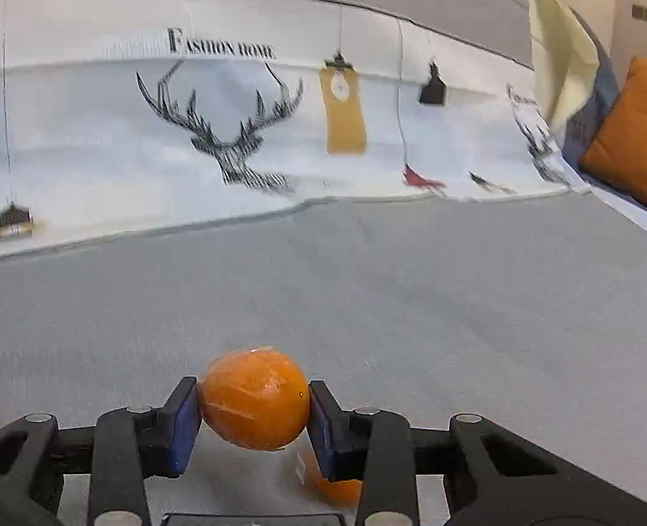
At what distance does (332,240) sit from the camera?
37.8cm

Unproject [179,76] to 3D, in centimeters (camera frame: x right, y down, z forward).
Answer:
(-14.0, -19.2, 42.3)

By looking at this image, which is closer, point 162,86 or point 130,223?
point 130,223

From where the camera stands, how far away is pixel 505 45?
0.729 metres

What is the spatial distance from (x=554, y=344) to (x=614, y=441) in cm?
9.2

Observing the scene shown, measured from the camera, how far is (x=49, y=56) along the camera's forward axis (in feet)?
1.121

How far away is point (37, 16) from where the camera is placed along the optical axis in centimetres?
32.4

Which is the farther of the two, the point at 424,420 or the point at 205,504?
the point at 424,420

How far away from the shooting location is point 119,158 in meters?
0.402

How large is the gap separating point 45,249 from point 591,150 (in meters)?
1.164

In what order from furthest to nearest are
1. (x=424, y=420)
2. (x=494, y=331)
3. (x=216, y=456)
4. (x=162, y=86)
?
(x=162, y=86)
(x=494, y=331)
(x=424, y=420)
(x=216, y=456)

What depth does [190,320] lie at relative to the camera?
0.844 feet

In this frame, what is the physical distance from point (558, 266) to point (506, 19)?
56.0 centimetres

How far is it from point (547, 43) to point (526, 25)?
0.098 m

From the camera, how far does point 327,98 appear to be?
0.526m

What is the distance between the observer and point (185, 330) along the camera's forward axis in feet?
0.810

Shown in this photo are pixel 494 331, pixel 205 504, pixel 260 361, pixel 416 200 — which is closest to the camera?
pixel 260 361

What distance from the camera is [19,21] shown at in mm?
315

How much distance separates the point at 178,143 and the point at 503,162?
0.534m

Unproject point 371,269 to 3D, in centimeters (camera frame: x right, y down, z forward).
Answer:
(3.7, 0.5, 34.7)

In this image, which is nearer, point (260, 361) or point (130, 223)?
point (260, 361)

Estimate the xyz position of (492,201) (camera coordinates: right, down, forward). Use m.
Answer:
(0.223, -0.081, 0.573)

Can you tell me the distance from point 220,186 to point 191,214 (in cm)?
6.0
